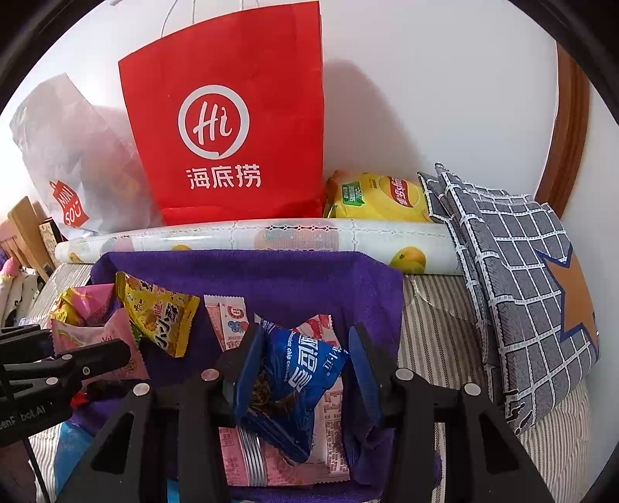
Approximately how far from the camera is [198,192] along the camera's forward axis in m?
0.260

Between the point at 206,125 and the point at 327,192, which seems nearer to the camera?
the point at 206,125

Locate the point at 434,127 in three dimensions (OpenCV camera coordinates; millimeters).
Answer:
(196, -215, 277)

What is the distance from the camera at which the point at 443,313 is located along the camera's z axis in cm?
21.8

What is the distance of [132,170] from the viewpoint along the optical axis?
26.3cm

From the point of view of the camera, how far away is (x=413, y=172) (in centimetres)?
33.3

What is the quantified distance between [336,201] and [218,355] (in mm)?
213

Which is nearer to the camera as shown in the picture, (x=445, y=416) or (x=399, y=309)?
(x=445, y=416)

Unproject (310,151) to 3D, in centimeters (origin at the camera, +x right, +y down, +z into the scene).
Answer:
(0.4, -11.5, 21.2)

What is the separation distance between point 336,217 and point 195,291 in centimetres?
17.8

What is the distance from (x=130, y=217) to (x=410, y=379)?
37.8 cm

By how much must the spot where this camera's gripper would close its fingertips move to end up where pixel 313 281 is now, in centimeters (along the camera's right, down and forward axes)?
(0.6, -2.5, 10.2)

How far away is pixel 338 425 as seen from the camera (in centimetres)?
13.3

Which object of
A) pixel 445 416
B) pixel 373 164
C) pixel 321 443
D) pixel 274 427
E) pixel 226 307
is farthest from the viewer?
pixel 373 164

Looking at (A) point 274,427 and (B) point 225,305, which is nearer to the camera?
(A) point 274,427

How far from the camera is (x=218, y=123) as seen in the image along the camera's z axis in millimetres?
196

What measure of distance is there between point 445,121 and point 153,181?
42.8 centimetres

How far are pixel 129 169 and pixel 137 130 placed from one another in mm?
90

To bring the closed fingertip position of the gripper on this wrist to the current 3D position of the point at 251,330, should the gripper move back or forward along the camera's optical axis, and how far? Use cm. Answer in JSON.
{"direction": "back", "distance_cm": 2.0}

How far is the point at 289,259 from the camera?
0.230 metres

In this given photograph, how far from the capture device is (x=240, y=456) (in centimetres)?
8.4

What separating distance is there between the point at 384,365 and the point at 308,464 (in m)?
0.096

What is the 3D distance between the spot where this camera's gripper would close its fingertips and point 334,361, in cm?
2.4

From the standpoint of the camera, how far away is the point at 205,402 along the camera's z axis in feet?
0.207

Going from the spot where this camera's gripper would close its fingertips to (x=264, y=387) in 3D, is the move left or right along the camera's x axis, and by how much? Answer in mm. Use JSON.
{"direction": "left", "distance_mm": 21}

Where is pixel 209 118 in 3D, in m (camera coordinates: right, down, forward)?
(-0.097, -0.152, 0.192)

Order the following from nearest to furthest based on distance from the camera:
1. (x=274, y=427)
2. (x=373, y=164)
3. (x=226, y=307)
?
(x=274, y=427), (x=226, y=307), (x=373, y=164)
